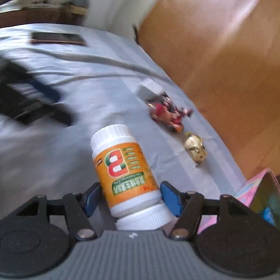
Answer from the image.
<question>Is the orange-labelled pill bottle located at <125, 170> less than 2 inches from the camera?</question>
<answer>no</answer>
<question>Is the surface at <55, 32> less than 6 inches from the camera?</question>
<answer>no</answer>
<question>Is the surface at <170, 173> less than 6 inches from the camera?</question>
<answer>no</answer>
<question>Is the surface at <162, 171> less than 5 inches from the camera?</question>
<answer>no</answer>
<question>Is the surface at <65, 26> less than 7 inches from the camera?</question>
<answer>no</answer>
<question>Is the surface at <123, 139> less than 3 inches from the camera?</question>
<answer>no</answer>
